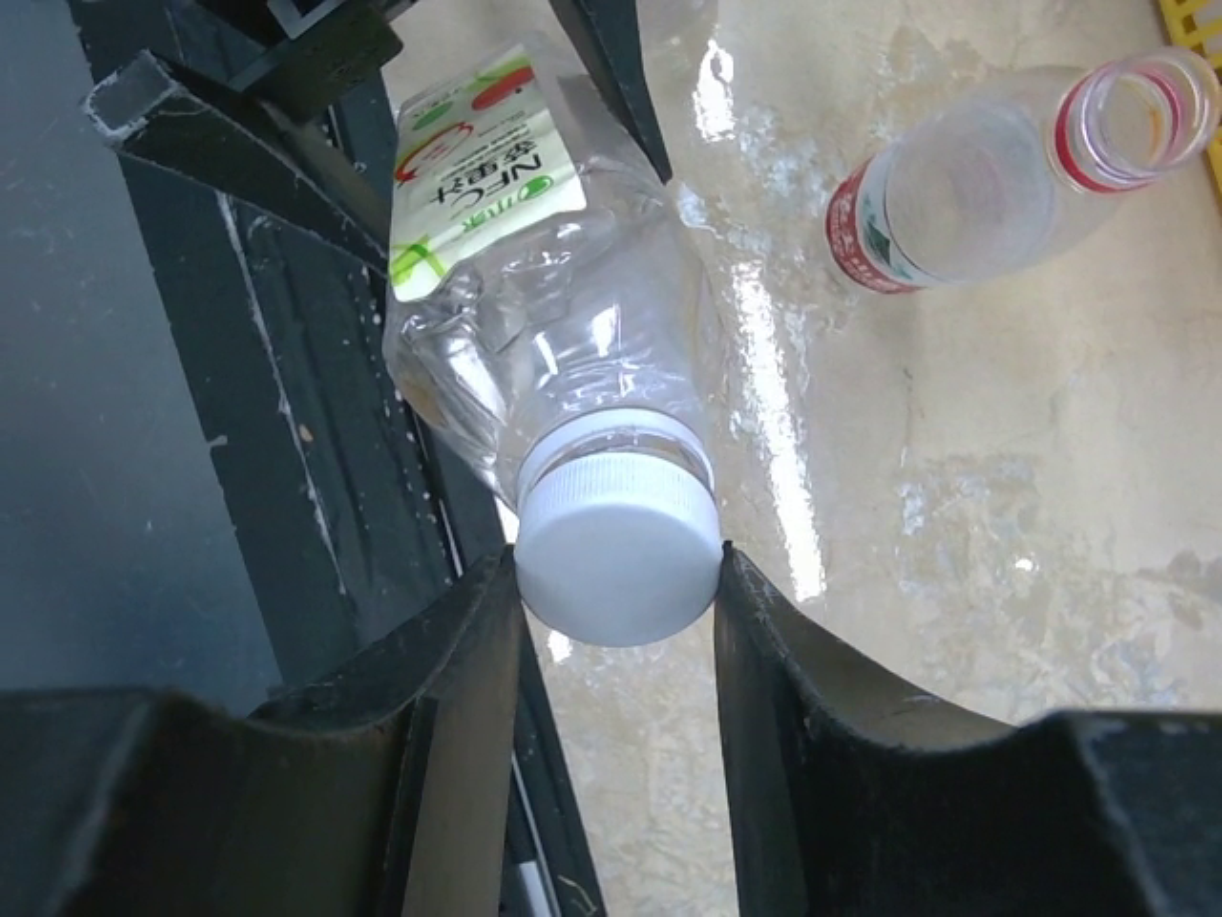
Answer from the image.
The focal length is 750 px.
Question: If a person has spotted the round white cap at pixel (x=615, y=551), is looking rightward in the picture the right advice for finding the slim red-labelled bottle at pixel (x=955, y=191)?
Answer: yes

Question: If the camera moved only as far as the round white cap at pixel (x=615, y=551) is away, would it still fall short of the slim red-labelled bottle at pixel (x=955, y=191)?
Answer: yes

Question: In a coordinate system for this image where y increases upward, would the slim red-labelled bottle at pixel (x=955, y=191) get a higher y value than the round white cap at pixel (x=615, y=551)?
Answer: yes

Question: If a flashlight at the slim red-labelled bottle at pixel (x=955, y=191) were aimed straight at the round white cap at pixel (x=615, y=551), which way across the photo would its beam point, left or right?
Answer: left

